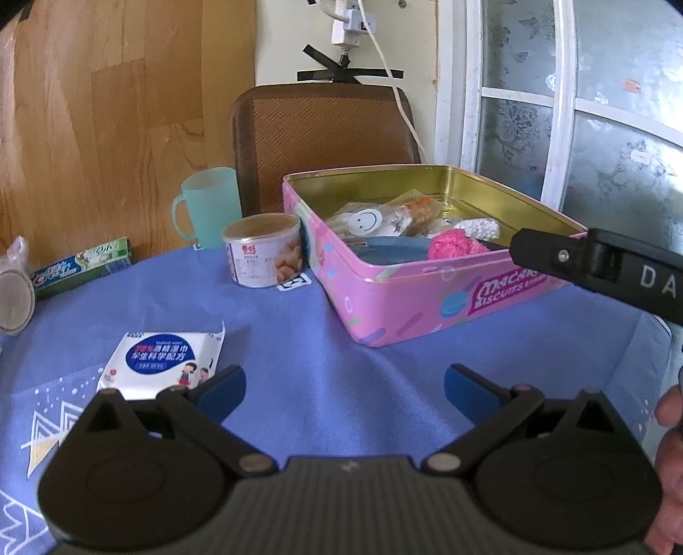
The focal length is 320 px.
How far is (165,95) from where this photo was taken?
0.34 metres

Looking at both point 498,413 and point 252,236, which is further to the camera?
point 252,236

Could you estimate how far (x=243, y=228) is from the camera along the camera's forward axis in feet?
1.01

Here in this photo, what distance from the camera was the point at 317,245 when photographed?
0.935 ft

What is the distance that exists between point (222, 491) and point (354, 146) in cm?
55.8

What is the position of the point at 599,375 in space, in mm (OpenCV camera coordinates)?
(209, 68, 199)

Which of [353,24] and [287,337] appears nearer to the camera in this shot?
[287,337]

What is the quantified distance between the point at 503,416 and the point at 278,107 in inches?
19.85

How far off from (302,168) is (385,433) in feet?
1.44

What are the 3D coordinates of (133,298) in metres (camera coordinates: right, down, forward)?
(-0.244, 0.005, 0.300)

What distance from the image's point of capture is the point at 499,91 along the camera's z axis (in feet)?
1.66

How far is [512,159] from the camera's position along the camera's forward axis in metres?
0.55

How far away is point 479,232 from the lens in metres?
0.32

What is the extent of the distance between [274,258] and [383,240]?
0.355 feet

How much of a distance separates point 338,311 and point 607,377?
0.24m

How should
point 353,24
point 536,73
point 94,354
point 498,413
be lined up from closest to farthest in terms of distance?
point 498,413, point 94,354, point 353,24, point 536,73

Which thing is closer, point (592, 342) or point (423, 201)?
point (592, 342)

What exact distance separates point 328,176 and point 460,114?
0.39 metres

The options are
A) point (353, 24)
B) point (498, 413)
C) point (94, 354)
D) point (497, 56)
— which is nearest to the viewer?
point (498, 413)

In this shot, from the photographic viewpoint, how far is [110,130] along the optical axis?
1.056 ft

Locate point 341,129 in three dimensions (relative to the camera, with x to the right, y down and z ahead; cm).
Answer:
(-1.3, -28.1, 49.2)

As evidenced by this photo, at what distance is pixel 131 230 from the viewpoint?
408mm

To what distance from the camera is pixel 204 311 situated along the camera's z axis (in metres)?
0.28
